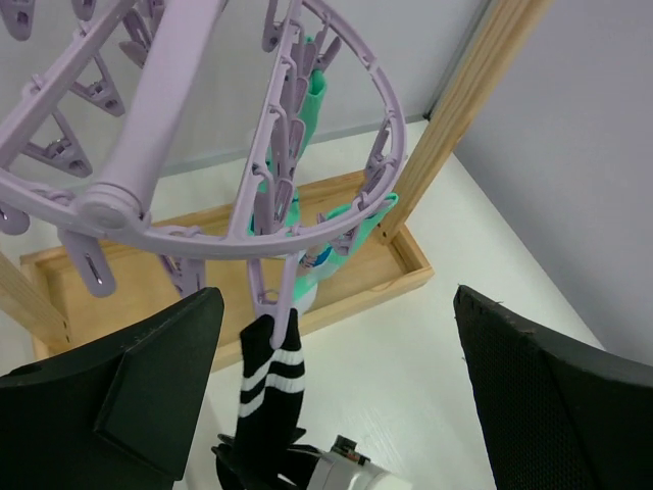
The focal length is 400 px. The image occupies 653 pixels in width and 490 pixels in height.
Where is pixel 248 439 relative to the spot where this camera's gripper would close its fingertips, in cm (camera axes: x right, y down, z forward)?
(-5.8, 11.4, 12.3)

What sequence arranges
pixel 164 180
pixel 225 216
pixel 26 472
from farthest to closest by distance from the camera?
pixel 164 180 > pixel 225 216 > pixel 26 472

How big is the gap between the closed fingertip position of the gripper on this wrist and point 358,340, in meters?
0.50

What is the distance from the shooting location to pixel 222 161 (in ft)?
2.49

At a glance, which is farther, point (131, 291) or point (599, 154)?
point (599, 154)

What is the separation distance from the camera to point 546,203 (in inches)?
31.16

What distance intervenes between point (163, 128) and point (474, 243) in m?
0.69

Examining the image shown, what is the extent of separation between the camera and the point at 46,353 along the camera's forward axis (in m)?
0.48

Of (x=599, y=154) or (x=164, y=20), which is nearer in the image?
(x=164, y=20)

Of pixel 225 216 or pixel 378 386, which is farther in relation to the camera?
pixel 225 216

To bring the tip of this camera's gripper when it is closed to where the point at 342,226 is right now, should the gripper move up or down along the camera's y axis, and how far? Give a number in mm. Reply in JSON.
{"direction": "up", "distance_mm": 31}

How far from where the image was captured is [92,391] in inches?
2.90

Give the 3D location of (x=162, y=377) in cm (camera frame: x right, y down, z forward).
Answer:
(-4.3, 3.4, 10.2)

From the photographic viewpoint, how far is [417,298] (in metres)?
0.69

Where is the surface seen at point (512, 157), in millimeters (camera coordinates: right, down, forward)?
(377, -183, 826)

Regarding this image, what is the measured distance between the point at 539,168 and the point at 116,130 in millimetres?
765

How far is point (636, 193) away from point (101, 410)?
79.5 centimetres

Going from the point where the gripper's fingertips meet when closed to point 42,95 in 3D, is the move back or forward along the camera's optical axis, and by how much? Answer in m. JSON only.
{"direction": "forward", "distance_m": 0.055}

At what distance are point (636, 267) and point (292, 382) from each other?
2.243ft

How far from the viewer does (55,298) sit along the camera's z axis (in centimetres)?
55.8

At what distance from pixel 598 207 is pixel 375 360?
484 mm

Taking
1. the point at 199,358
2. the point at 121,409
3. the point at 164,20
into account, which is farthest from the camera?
the point at 164,20

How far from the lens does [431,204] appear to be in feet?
2.68

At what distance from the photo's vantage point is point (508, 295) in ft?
2.42

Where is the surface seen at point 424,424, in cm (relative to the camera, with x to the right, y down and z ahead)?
(13.8, 26.4, 58.6)

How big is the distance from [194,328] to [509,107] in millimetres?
842

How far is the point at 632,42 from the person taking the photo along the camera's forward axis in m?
0.59
